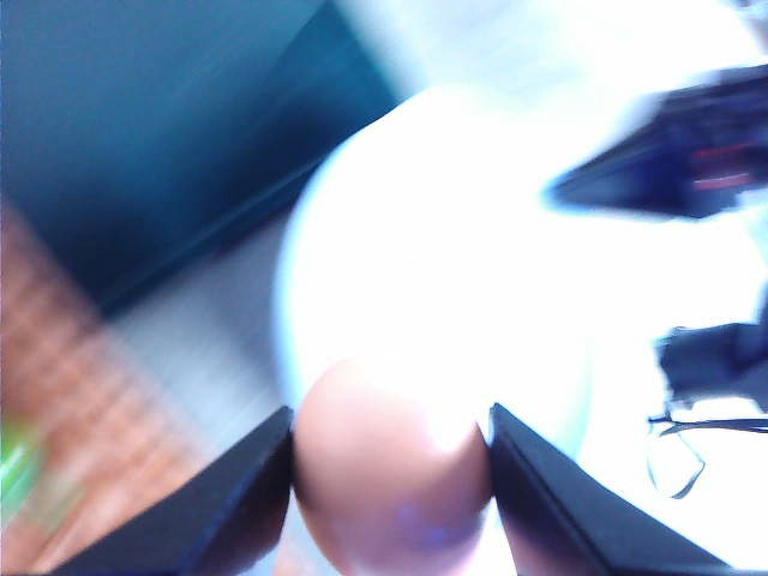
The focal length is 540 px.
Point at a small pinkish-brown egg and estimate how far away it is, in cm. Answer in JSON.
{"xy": [393, 471], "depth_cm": 9.0}
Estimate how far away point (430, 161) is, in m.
0.301
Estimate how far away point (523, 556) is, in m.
0.097
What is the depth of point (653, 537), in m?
0.074
